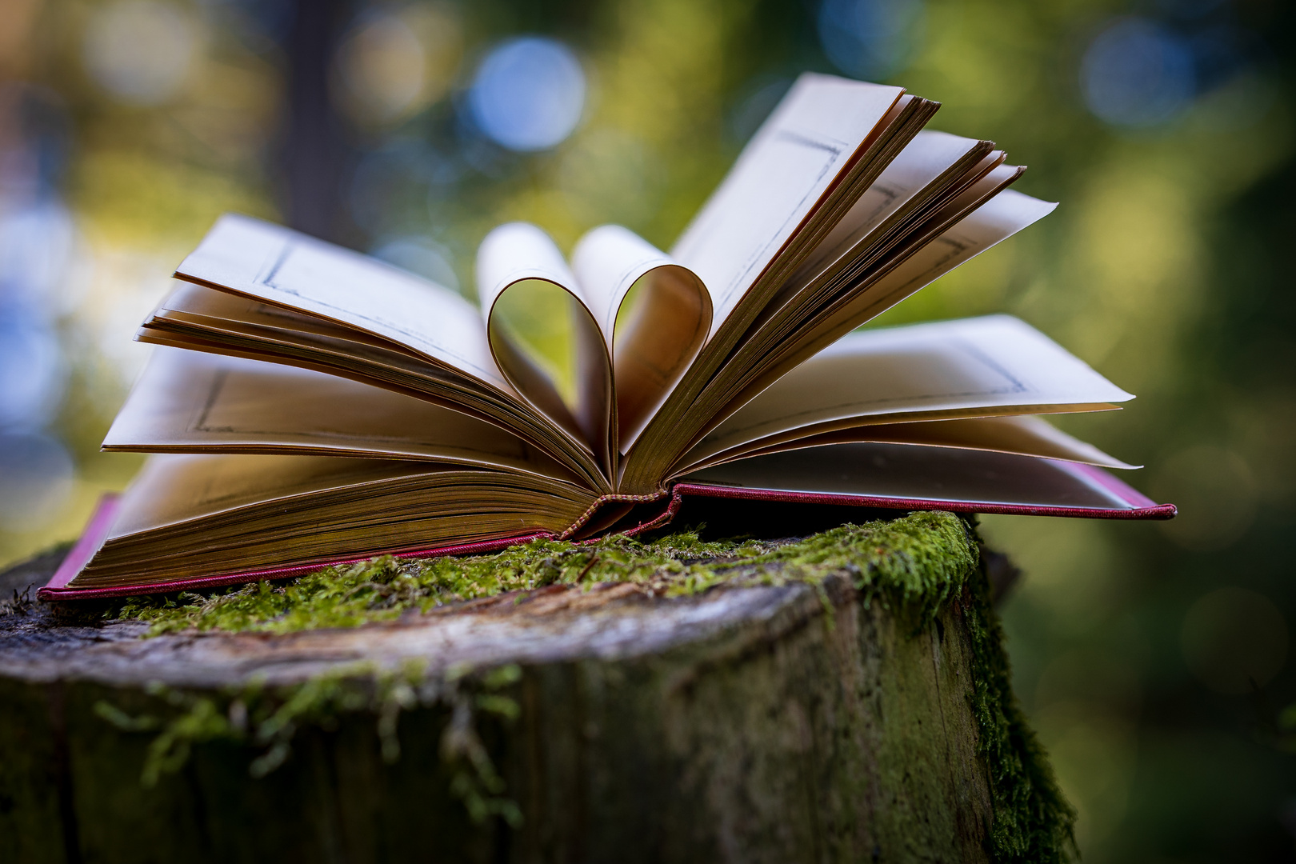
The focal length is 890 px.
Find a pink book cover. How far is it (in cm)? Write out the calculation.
Position in the image: (643, 522)
Endpoints: (37, 592), (1172, 506)
Size in pixels = sqrt((1172 - 37)**2 + (592 - 506)**2) = 1138 px
True size ~ 27.0 cm
Depth = focal length * true size / size in pixels = 890 * 27.0 / 1138 = 21.1 cm
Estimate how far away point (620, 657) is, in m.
0.144
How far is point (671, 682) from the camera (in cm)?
14.6
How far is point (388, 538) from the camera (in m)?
0.208
